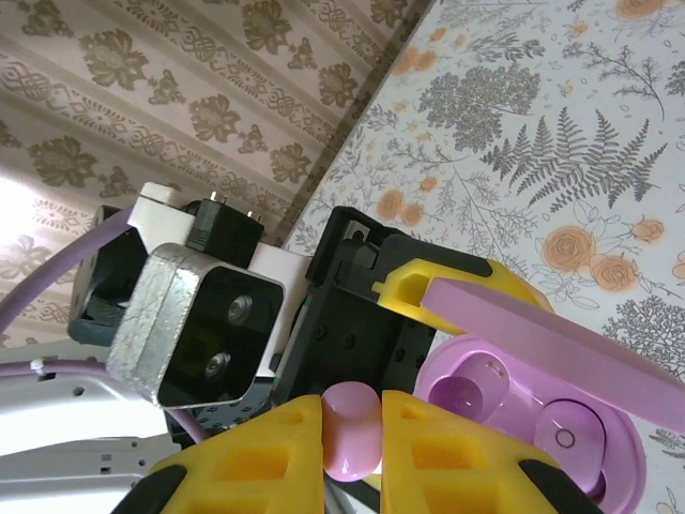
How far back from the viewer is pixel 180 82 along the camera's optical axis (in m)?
0.539

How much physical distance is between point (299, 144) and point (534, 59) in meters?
0.357

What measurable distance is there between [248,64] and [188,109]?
10.3 centimetres

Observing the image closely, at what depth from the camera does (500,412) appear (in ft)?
0.386

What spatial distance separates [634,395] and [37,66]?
0.600 metres

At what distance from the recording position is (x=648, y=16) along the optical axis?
363 mm

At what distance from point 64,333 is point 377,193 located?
1.606 ft

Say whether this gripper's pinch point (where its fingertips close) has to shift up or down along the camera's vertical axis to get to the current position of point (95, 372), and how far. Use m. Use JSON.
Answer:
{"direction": "down", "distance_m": 0.030}

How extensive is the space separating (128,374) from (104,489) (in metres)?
0.301

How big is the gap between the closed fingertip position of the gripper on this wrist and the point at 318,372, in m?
0.077

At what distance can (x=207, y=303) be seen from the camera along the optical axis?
0.373ft

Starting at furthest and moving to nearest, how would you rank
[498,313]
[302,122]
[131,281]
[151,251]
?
[302,122] > [131,281] > [151,251] > [498,313]

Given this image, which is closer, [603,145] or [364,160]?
[603,145]

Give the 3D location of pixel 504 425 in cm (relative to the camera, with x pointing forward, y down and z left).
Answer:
(11.7, 4.8, -4.5)

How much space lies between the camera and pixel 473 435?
0.232 ft

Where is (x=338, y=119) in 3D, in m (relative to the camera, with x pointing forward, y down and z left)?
(0.678, -0.223, 0.011)

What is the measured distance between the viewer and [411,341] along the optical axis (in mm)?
189

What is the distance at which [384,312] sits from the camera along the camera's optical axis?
0.594ft

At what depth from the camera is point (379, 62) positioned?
26.21 inches

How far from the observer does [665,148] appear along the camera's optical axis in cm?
32.2

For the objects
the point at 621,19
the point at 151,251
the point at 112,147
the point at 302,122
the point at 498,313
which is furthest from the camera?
the point at 302,122

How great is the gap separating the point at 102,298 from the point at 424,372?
16.1 cm

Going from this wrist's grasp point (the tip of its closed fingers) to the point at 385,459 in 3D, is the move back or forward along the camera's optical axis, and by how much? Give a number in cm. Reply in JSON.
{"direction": "back", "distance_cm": 2.9}

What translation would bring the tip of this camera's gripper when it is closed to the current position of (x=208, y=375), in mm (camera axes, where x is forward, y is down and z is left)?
(27, -1, 41)

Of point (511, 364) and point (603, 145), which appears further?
point (603, 145)

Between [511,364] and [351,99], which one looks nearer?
[511,364]

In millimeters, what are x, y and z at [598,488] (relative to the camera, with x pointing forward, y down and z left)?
(99, 56, -61)
